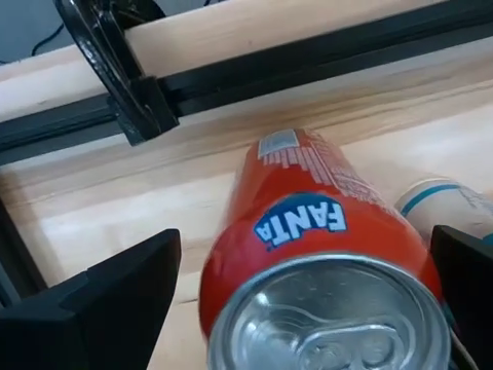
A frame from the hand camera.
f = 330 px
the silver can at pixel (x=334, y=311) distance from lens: 7.4 cm
